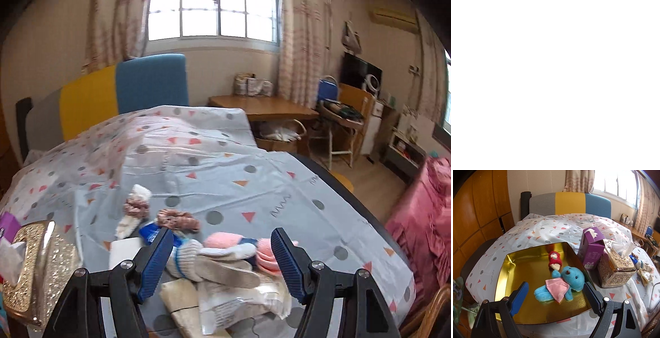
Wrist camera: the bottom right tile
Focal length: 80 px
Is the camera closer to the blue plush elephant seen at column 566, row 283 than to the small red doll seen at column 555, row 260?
Yes

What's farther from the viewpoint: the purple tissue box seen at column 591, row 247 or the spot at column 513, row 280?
spot at column 513, row 280

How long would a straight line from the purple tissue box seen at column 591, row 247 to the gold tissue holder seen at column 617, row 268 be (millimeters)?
99

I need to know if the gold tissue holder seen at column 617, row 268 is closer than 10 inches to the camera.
Yes

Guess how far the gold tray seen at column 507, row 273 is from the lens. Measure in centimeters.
28.5

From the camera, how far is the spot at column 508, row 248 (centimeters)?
43.4

